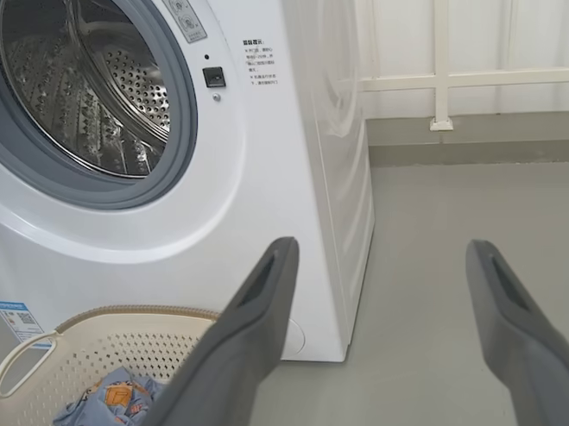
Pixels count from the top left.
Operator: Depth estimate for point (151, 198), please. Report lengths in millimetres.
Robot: 587
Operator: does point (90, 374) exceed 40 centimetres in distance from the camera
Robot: Yep.
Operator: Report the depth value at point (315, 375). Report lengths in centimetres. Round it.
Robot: 65
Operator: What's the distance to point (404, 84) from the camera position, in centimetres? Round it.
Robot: 114
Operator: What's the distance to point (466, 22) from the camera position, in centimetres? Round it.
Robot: 106
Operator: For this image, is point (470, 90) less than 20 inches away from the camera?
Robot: Nope.
